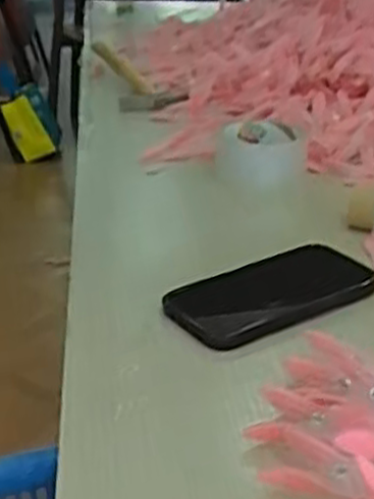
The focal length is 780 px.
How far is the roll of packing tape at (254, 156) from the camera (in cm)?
83.3
